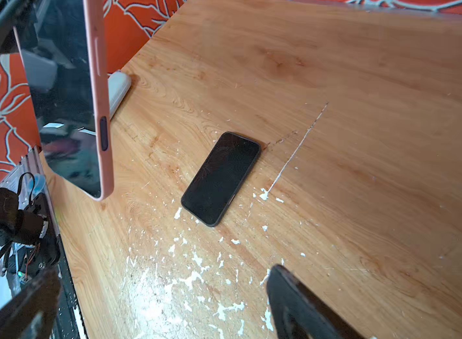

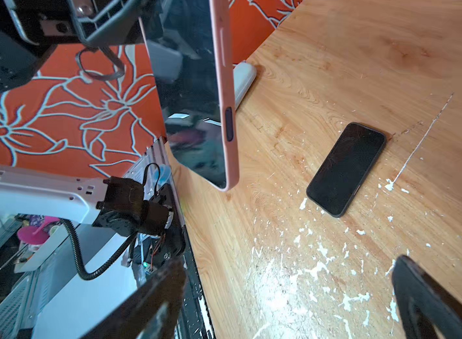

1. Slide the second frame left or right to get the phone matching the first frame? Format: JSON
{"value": "left"}
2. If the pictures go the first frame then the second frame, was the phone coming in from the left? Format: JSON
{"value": "yes"}
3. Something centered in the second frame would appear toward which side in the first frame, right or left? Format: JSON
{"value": "left"}
